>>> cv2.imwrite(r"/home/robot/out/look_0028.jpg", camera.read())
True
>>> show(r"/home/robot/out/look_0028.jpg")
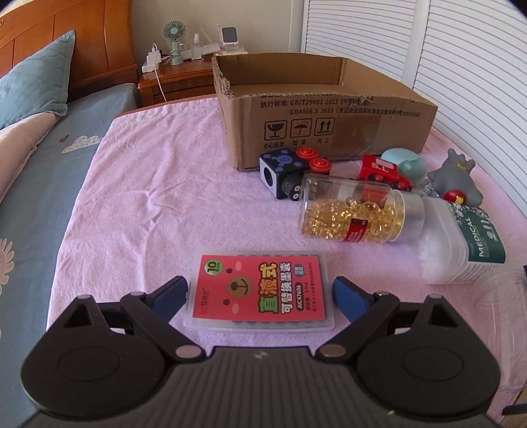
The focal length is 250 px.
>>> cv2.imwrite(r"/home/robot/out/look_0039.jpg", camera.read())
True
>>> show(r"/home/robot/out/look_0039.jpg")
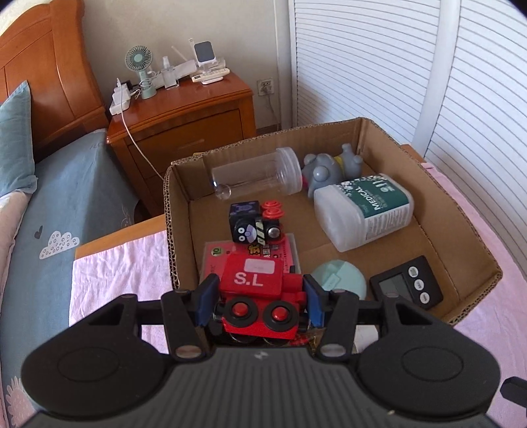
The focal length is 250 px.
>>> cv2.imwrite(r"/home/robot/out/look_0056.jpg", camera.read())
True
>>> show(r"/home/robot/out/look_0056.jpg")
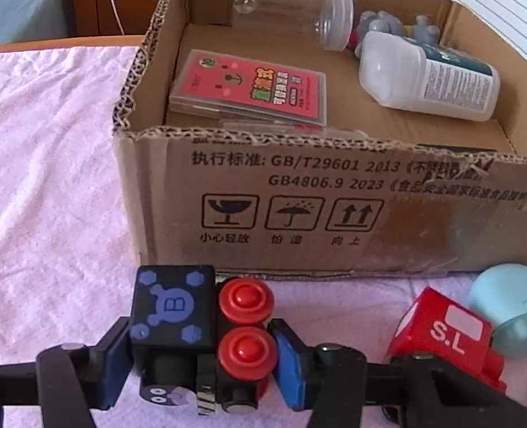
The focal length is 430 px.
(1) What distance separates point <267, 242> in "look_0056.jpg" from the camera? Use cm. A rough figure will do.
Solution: 17 cm
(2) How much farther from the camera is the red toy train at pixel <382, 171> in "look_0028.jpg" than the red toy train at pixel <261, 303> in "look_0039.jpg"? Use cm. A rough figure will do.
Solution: 7 cm
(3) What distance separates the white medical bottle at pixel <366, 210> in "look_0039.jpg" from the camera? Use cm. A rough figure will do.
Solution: 19 cm
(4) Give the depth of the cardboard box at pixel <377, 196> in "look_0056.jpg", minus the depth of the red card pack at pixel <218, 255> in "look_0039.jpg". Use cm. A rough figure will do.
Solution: -7 cm
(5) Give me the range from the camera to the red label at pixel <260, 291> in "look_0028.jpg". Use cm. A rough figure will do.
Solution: 14 cm
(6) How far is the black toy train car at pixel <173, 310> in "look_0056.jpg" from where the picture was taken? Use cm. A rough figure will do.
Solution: 13 cm
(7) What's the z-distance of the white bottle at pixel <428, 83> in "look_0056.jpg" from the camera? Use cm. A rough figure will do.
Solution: 24 cm
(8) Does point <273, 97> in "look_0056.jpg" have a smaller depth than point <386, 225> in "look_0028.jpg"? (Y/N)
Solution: N
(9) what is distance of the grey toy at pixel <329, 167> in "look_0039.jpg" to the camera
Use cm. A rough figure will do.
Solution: 25 cm
